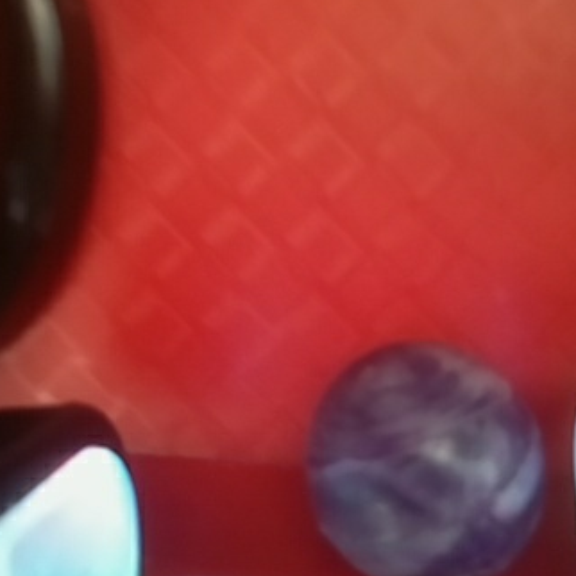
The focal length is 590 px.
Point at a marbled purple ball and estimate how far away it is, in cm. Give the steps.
Position in the image: (426, 448)
Edge pixels: (308, 467), (544, 467)
Apparent size = 544 - 308 = 236 px
Real size ≈ 2.4 cm
Depth = focal length × real size / apparent size = 590 × 2.4 / 236 = 6.0 cm
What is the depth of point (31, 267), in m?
0.07
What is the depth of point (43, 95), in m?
0.07
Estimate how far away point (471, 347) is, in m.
0.08
